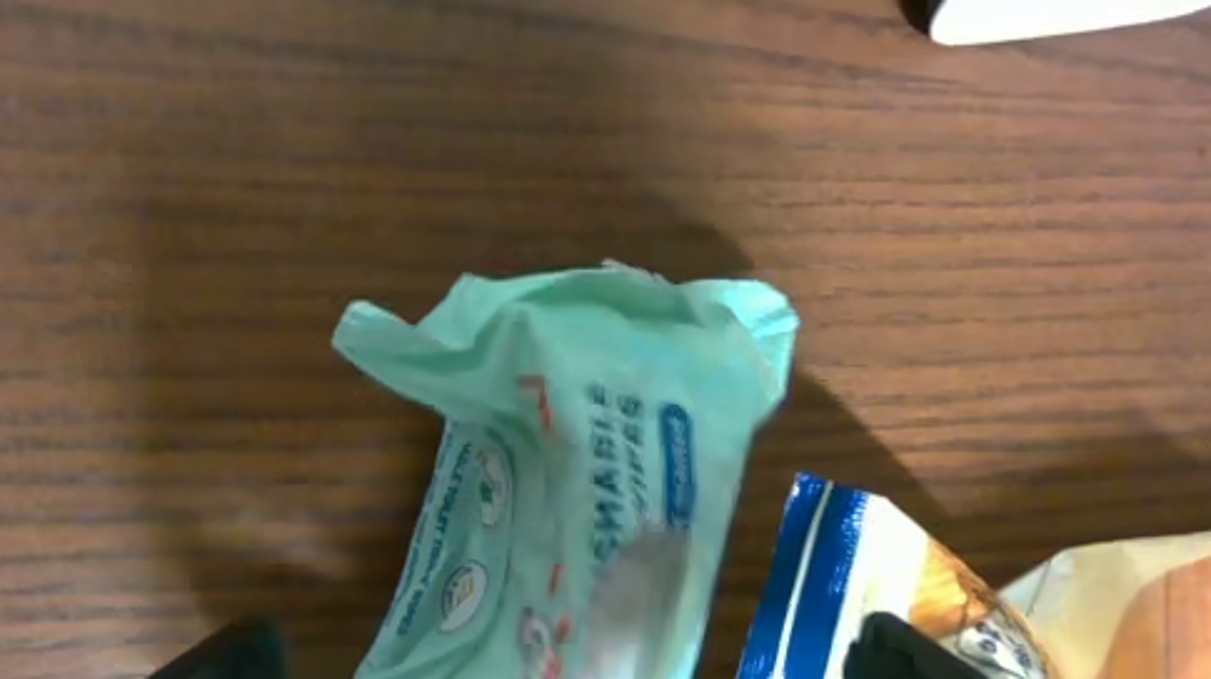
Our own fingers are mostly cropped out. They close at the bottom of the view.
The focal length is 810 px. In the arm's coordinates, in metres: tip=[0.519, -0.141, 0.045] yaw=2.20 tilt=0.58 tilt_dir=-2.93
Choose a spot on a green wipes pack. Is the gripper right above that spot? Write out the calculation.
Green wipes pack: at (555, 525)
Going straight down, the gripper lands at: (551, 660)
Offset right in the picture ≈ 0.002 m
Offset up in the picture ≈ 0.016 m
Picture right, in the arm's axes = (cos(yaw), sin(yaw)) = (cos(2.20), sin(2.20)) = (-0.589, 0.808)
Picture up, in the arm's axes = (-sin(yaw), cos(yaw)) = (-0.808, -0.589)
Move = offset right × picture right + offset up × picture up = 0.002 × (-0.589, 0.808) + 0.016 × (-0.808, -0.589) = (-0.014, -0.008) m
New position = tip + move = (0.519, -0.141) + (-0.014, -0.008) = (0.505, -0.149) m
Length of the move = √((-0.014)² + (-0.008)²) = 0.016 m
Lined up (within 0.02 m)? 0.016 < 0.02, so yes
